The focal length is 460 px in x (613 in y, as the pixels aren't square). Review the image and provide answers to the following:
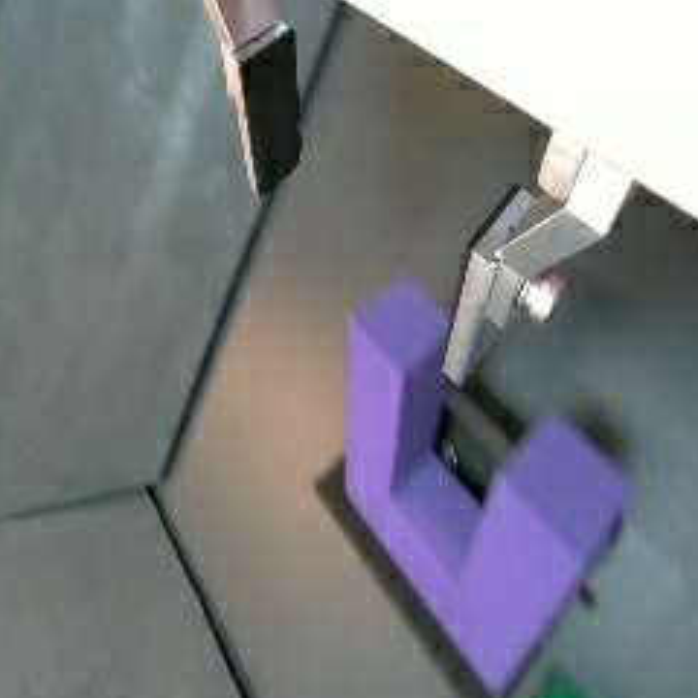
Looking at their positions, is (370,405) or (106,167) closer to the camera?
(370,405)

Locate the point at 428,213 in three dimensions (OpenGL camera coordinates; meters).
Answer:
(0.046, 0.059, -0.264)

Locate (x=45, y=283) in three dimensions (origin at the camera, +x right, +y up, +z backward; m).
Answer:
(-0.236, 0.038, -0.342)

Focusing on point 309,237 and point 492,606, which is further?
point 309,237

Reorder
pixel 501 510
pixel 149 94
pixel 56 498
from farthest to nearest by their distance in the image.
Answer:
pixel 56 498 → pixel 149 94 → pixel 501 510

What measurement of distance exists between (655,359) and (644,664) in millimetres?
97

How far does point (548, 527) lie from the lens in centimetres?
13.3

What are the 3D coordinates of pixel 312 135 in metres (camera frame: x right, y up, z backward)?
(-0.026, 0.113, -0.318)

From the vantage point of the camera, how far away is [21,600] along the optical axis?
0.353 metres

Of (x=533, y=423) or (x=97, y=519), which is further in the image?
(x=97, y=519)

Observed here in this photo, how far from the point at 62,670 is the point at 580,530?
367mm

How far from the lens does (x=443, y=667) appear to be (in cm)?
20.6

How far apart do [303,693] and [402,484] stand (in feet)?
0.513

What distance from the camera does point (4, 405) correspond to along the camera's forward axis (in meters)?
0.364

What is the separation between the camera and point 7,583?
1.184 feet

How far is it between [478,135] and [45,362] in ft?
1.142

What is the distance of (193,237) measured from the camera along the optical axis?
337mm

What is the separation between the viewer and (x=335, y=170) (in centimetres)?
30.5

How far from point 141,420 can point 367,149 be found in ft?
0.807

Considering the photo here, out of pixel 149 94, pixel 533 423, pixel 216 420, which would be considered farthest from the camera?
pixel 216 420

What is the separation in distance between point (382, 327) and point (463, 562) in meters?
0.084

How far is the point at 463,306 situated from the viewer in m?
0.115

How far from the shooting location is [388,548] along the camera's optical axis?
22.9 cm
